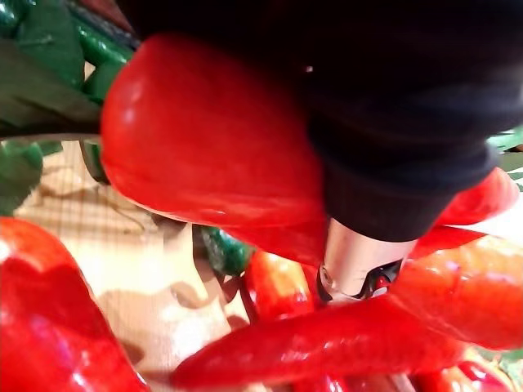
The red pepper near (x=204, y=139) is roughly 6 centimeters across.
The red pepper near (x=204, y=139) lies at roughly 7 centimeters from the camera.
